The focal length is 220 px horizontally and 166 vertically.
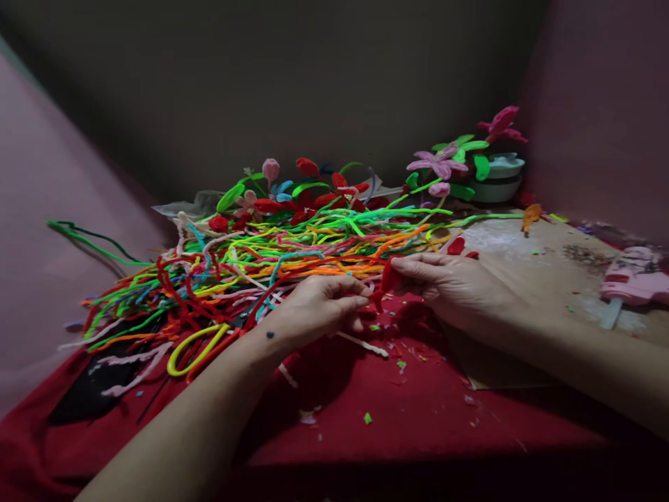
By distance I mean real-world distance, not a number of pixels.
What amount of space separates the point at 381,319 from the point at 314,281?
0.411ft

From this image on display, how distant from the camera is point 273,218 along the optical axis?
43.4 cm

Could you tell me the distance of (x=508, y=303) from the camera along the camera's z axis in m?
0.172

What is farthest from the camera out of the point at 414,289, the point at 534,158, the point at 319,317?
the point at 534,158

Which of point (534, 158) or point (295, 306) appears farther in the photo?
point (534, 158)

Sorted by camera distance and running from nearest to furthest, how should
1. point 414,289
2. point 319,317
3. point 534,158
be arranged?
point 319,317, point 414,289, point 534,158

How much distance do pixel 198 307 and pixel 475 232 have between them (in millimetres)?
452

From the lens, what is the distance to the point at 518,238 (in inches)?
13.50

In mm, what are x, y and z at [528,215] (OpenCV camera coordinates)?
(321, -77, 374)

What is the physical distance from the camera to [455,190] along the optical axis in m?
0.403

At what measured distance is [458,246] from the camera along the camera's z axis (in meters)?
0.343

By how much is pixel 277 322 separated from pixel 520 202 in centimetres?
49.0

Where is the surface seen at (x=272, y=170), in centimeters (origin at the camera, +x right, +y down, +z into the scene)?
(-11.1, -19.0, 38.9)

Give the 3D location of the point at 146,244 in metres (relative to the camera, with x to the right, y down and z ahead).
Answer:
(-0.381, -0.016, 0.439)

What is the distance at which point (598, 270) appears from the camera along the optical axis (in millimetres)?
270

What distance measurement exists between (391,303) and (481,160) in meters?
0.341

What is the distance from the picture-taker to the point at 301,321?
0.577 ft

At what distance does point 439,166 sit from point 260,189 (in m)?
0.346

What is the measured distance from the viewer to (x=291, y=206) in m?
0.404

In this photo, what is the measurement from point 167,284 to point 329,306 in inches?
10.68

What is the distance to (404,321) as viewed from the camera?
0.264 m

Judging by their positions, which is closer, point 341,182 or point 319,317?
point 319,317
